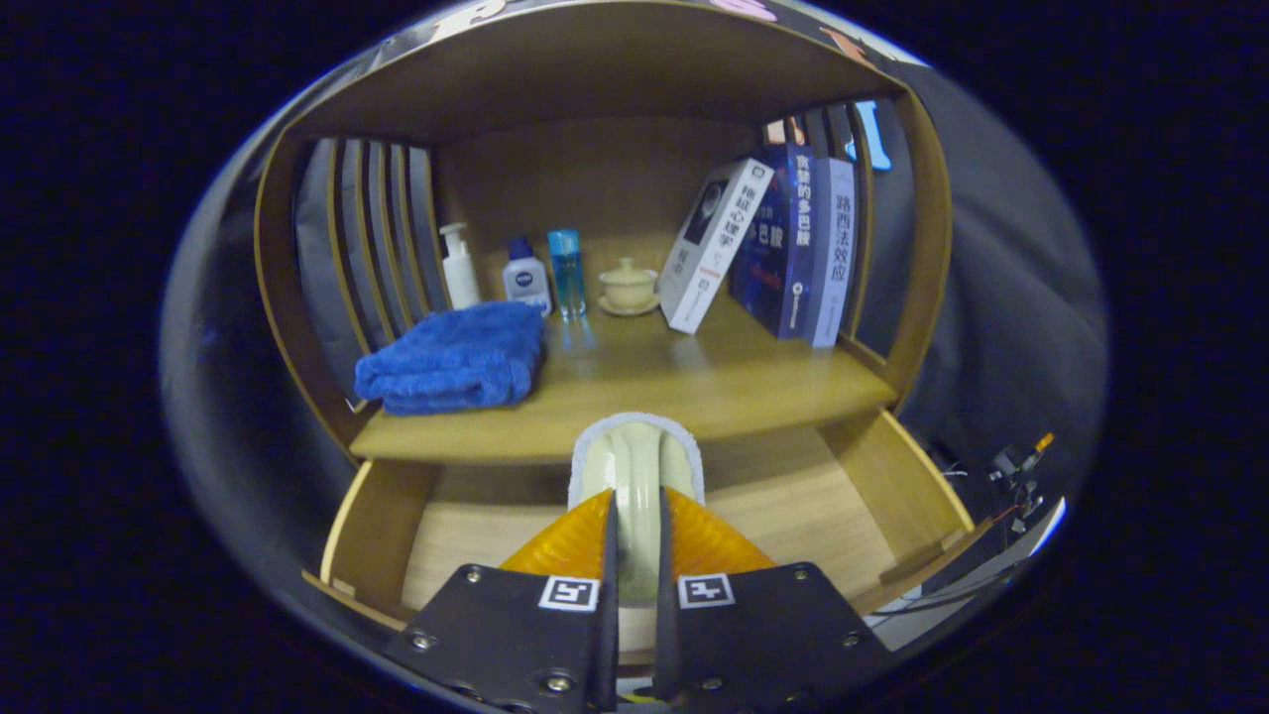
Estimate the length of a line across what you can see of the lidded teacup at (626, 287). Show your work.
True size ~ 6.9 cm
Edge pixels: (602, 287), (654, 287)
Size in pixels = 654 - 602 = 52 px
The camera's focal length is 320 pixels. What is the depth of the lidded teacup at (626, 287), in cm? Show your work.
Distance = focal length * true size / size in pixels = 320 * 6.9 / 52 = 42.5 cm
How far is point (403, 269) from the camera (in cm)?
32.0
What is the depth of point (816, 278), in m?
0.308
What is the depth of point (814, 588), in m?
0.055
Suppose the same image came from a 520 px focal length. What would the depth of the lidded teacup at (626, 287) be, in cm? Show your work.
Distance = focal length * true size / size in pixels = 520 * 6.9 / 52 = 69.0 cm
